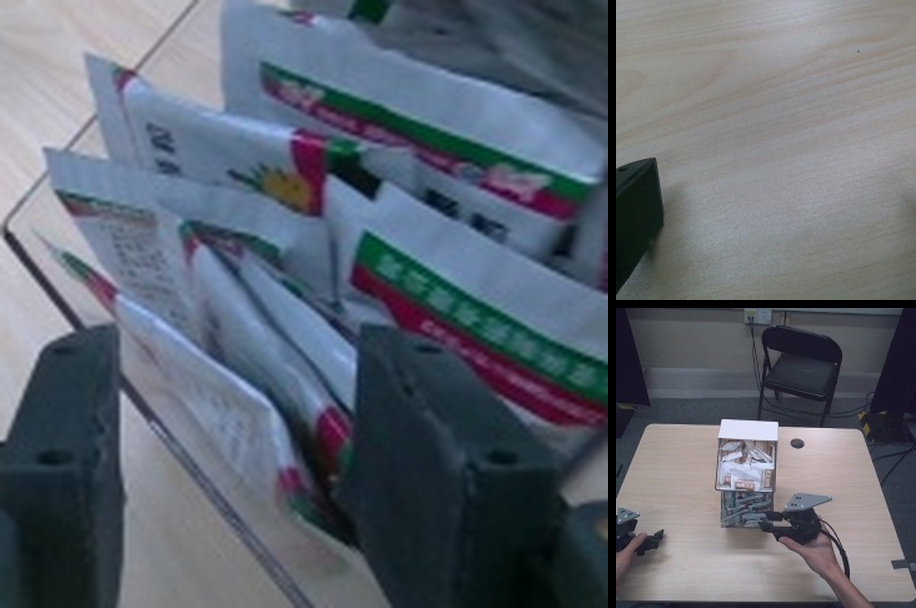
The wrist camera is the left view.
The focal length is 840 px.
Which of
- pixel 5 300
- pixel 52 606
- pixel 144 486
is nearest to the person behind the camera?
pixel 52 606

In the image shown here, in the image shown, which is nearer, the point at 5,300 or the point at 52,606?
the point at 52,606

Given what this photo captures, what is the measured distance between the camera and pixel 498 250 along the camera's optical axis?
0.141m

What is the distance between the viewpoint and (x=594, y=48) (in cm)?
11.7

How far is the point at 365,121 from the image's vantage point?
0.495 feet

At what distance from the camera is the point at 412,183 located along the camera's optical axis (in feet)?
0.489

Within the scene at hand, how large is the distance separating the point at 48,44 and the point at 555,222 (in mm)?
333

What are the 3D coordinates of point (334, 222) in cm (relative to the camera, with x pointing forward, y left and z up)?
(15.6, -0.5, 1.5)

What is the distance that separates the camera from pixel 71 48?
0.404 m

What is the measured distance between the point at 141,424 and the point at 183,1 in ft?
0.853

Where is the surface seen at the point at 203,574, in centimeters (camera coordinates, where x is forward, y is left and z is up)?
(21.3, 2.6, -7.0)

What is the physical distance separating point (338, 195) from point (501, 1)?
0.040 meters

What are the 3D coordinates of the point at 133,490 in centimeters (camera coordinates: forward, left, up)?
(23.1, 4.8, -5.2)

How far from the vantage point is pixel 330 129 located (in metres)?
0.156

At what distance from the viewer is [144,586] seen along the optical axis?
0.211 m

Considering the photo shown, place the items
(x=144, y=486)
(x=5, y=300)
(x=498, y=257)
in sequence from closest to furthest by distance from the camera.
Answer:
1. (x=498, y=257)
2. (x=144, y=486)
3. (x=5, y=300)

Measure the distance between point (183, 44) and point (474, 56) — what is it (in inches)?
2.86

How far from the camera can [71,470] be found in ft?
0.233

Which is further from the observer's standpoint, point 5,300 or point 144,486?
point 5,300

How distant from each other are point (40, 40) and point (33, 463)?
0.385m

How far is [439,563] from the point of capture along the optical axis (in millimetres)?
81

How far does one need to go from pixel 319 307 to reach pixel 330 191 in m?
0.023

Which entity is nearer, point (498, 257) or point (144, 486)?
point (498, 257)
